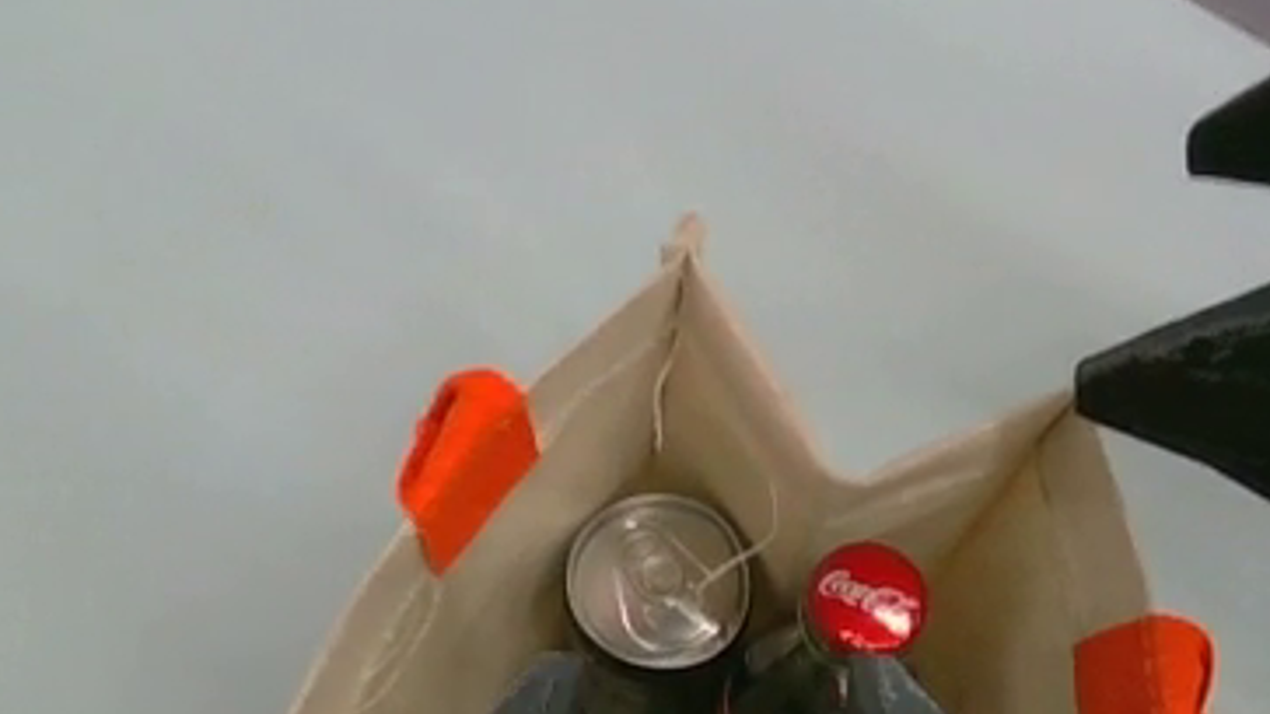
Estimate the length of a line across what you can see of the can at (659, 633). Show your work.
Physical size ≈ 4.8 cm
Opposite edges: (575, 633), (739, 633)
Size in pixels = 739 - 575 = 164 px
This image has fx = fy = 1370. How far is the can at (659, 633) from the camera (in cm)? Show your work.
Distance from the camera = focal length * physical size / size in pixels = 1370 * 4.8 / 164 = 40.1 cm
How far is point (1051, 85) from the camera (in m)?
0.651
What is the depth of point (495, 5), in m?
0.656
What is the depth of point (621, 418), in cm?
36.2
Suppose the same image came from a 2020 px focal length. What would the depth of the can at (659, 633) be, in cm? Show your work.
Distance from the camera = focal length * physical size / size in pixels = 2020 * 4.8 / 164 = 59.1 cm
